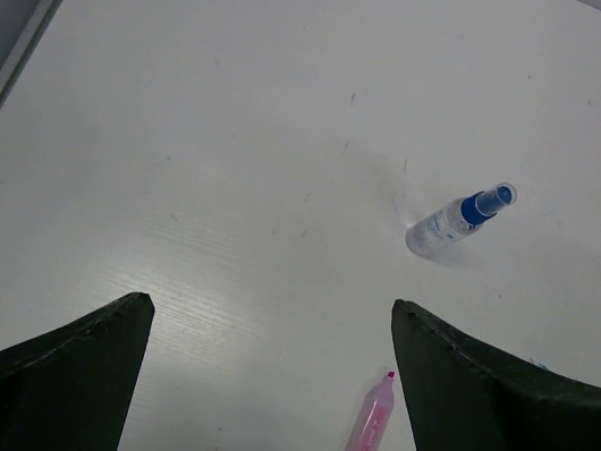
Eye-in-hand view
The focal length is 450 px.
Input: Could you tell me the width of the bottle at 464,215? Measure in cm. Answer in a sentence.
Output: The span of the bottle at 464,215 from edge to edge is 3.0 cm.
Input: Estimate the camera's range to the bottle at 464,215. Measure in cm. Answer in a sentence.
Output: The estimated depth of the bottle at 464,215 from the camera is 34.4 cm.
